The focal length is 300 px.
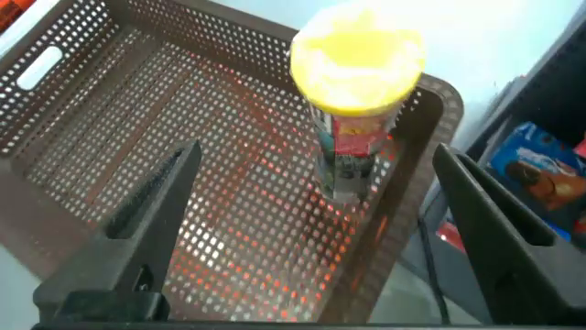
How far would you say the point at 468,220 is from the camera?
0.100 meters

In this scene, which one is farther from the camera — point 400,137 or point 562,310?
point 400,137

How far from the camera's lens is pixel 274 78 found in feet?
1.245

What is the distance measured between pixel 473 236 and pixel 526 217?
0.055ft

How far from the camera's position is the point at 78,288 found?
6.5cm

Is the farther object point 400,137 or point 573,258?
point 400,137

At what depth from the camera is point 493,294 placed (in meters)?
0.088

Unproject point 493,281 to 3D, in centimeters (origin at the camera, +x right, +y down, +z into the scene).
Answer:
(5.9, 3.4, 8.8)

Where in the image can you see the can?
(352, 101)

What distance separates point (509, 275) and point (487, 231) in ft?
0.045

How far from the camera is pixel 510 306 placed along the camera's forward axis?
81 millimetres

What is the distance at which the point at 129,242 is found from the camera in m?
0.076

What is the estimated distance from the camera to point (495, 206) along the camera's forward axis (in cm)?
8.9

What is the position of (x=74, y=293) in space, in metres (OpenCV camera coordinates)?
(-0.047, 0.027, 0.063)

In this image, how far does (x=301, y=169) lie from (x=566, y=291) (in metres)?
0.289

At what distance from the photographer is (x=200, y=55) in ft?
1.386
